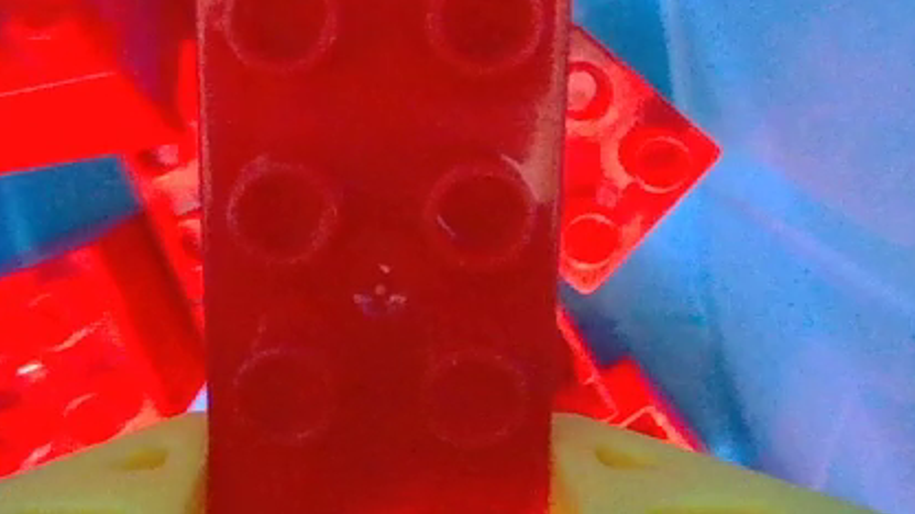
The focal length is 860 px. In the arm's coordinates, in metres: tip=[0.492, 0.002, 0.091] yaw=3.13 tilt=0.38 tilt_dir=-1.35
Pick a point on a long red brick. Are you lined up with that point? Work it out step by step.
Long red brick: at (383, 262)
Spot straight below the gripper: (378, 455)
Gap right in the picture ≈ 0.002 m
Gap up in the picture ≈ 0.025 m
Picture right, in the arm's axes = (cos(yaw), sin(yaw)) = (cos(3.13), sin(3.13)) = (-1.000, 0.012)
Picture up, in the arm's axes = (-sin(yaw), cos(yaw)) = (-0.012, -1.000)
Move = gap right · picture right + gap up · picture up = 0.002 · (-1.000, 0.012) + 0.025 · (-0.012, -1.000) = (-0.002, -0.025) m
Target = tip + move = (0.492, 0.002) + (-0.002, -0.025) = (0.490, -0.023) m
Length of the move = √((-0.002)² + (-0.025)²) = 0.025 m
Lined up (within 0.02 m)? 0.025 ≥ 0.02, so no
